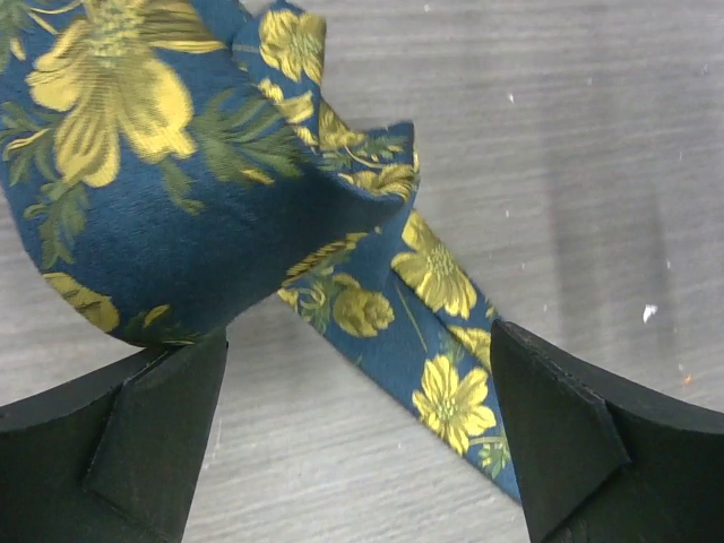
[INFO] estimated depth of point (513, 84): 222mm.
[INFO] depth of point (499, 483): 217mm.
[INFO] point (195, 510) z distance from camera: 192mm.
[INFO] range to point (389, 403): 213mm.
